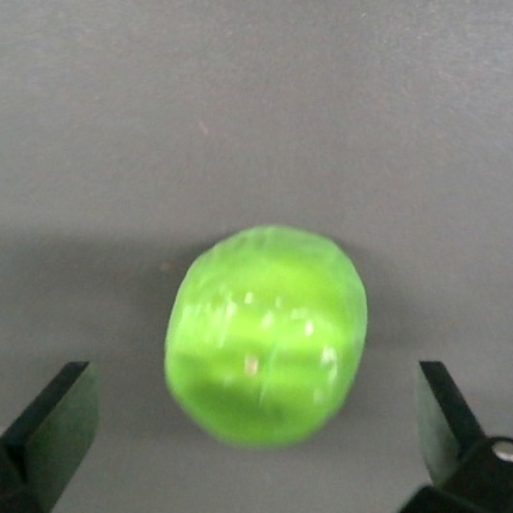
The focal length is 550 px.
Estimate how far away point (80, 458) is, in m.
0.141
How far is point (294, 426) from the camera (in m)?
0.169
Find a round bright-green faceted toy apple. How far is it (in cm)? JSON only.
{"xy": [269, 316], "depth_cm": 16.7}
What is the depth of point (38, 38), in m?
0.238
